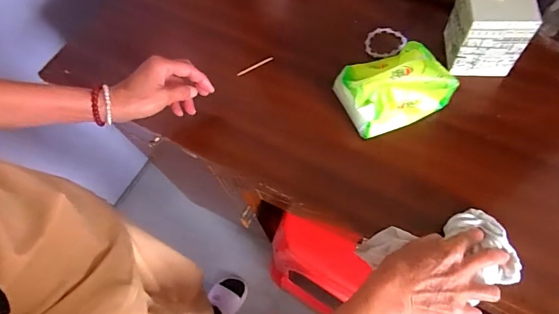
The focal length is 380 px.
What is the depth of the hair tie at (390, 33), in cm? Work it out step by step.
Edge pixels: (363, 43), (407, 43)
Actual span ≈ 6.9 cm
Apparent span = 407 − 363 = 44 px
Depth = focal length × actual span ÷ apparent span = 380 × 6.9 ÷ 44 = 59.6 cm
